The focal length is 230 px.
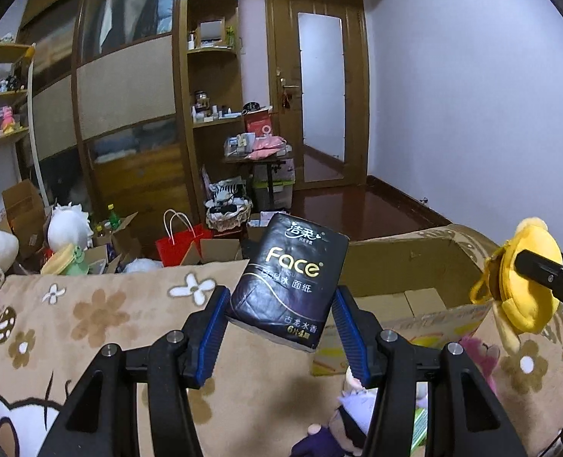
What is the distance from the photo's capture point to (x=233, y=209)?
1297 millimetres

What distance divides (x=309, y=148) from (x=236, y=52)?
1.09 meters

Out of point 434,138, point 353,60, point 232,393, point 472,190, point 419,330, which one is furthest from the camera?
point 353,60

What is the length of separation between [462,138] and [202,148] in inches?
65.00

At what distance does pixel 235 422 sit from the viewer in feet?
0.66

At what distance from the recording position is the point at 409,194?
5.556 ft

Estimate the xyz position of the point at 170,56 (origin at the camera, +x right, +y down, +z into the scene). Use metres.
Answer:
(-0.590, -0.919, 0.893)

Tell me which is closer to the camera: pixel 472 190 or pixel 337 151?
pixel 472 190

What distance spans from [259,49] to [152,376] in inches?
79.73

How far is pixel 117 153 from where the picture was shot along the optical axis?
113.3cm

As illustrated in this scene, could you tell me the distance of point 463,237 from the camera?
1.628 feet

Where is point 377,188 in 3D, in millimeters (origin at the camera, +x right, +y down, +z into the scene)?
(922, -382, 2109)

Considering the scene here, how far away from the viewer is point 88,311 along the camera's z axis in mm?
341

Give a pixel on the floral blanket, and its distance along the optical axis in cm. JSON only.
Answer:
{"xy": [106, 325], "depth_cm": 32.0}

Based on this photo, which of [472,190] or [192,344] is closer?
[192,344]

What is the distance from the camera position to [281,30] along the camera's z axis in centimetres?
140.0

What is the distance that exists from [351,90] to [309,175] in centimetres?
89.6

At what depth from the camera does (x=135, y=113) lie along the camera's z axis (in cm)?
99.4
